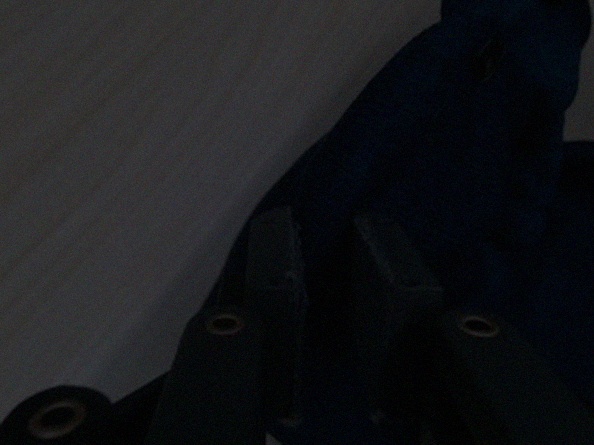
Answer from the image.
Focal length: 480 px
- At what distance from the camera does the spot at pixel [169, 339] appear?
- 21.2 centimeters
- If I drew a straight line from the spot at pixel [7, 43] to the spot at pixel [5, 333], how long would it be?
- 18.9 centimeters
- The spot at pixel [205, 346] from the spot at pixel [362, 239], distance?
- 3.8 centimeters
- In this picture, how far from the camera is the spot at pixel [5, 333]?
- 21.1 centimeters
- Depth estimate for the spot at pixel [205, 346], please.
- 6.7 centimeters
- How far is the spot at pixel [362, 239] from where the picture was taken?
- 9.2 centimeters
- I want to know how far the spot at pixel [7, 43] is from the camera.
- 29.3 centimeters
